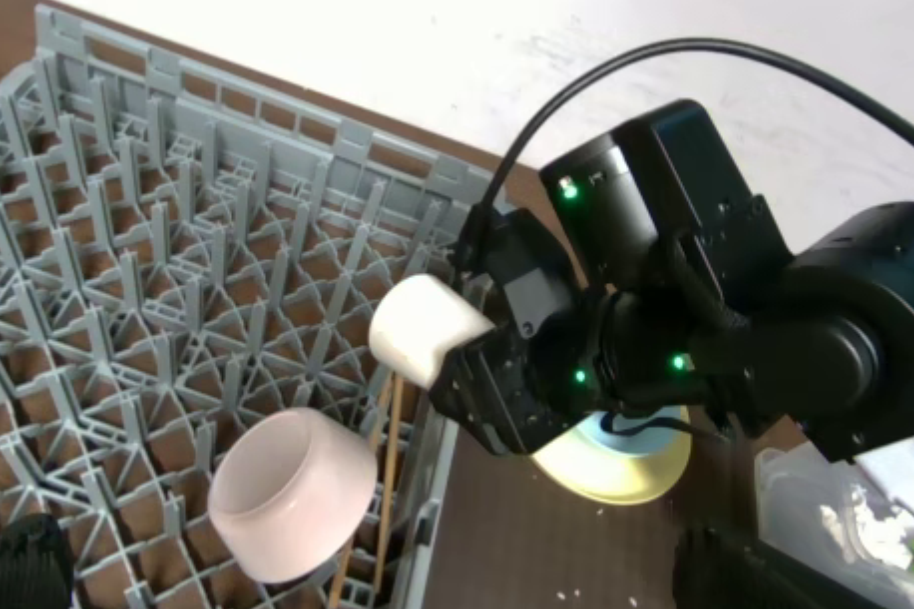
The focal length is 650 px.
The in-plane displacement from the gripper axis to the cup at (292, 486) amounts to 4 cm to the left and 19 cm down.
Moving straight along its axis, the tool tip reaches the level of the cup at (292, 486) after 24 cm.
